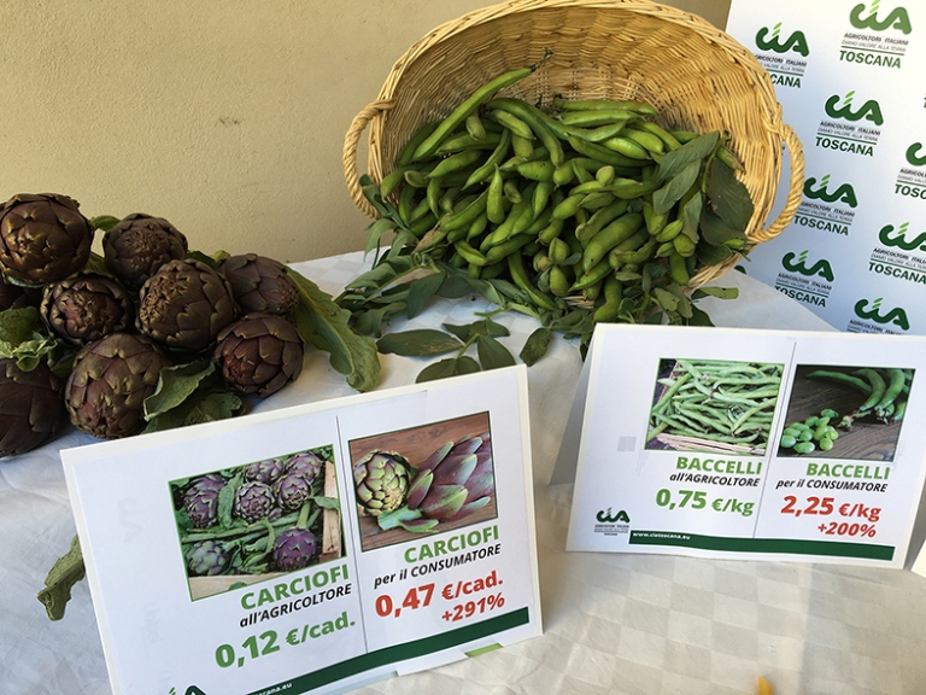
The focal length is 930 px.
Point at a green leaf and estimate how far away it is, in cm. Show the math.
Location: (334, 334)
Opposite edges: (287, 268), (375, 385)
Apparent span = √((375 − 287)² + (385 − 268)²) = 146 px
True span ≈ 12.7 cm
Distance from the camera = focal length × true span ÷ apparent span = 930 × 12.7 ÷ 146 = 80.9 cm
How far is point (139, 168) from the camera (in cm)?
108.9
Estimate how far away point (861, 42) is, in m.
1.05
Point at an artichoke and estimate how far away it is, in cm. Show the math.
Location: (113, 385)
Opposite edges: (86, 431), (142, 336)
Apparent span = √((142 − 86)² + (431 − 336)²) = 110 px
True span ≈ 8.1 cm
Distance from the camera = focal length × true span ÷ apparent span = 930 × 8.1 ÷ 110 = 68.5 cm
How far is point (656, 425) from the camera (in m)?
0.74
